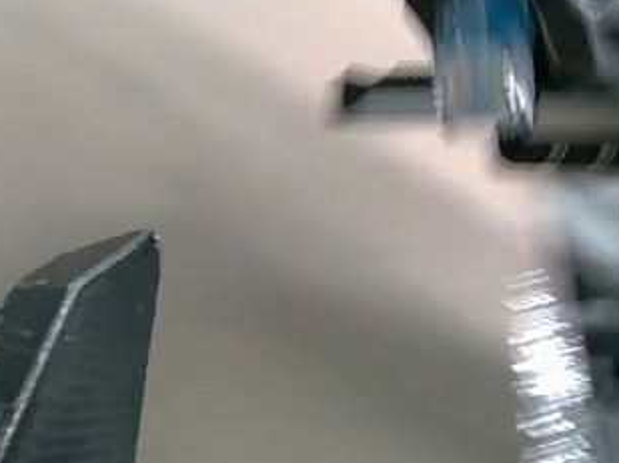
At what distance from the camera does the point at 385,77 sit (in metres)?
0.17

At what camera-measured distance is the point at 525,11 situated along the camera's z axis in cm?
12.4

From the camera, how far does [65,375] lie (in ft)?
0.23

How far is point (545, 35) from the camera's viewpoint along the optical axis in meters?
0.12

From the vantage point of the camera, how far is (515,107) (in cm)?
12.3

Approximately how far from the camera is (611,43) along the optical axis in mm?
123

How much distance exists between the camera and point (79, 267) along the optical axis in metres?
0.08

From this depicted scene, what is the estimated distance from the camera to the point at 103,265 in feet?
0.26

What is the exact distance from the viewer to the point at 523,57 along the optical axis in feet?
0.41
